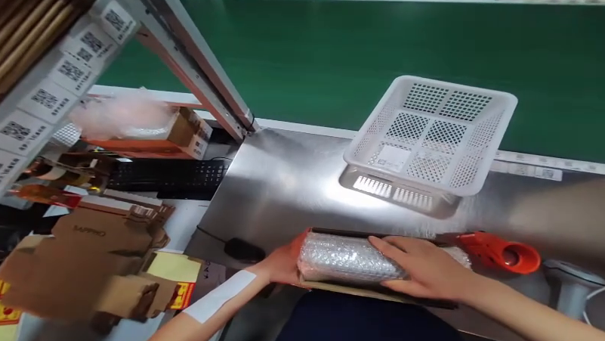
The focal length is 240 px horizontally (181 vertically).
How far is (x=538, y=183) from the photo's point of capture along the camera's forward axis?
2.006 ft

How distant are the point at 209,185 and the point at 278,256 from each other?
444mm

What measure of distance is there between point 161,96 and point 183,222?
1.577ft

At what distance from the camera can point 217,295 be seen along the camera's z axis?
1.208 feet

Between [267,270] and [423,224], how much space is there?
422mm

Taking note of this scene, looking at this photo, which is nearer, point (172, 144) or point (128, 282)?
point (128, 282)

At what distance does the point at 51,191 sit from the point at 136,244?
1.308ft

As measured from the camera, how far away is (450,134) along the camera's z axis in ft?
2.304

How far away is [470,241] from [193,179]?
818 millimetres

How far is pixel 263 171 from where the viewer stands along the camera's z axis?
2.519ft

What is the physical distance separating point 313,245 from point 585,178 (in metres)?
0.761

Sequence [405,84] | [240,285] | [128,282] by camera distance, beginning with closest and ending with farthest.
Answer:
1. [240,285]
2. [128,282]
3. [405,84]

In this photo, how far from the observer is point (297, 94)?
1.662 metres

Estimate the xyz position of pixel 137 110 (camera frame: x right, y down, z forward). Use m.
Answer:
(-0.443, -0.210, 0.690)

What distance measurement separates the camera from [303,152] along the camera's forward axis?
30.55 inches

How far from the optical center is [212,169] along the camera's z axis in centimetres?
80.3

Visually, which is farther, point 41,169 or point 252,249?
point 41,169

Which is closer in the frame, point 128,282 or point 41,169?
point 128,282

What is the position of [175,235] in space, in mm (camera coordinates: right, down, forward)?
(-402, 274, 730)

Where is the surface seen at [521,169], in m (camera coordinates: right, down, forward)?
(0.578, -0.002, 0.624)

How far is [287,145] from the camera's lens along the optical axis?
788mm

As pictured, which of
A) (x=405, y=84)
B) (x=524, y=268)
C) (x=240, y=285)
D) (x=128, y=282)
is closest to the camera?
(x=240, y=285)

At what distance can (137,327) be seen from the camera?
0.590m
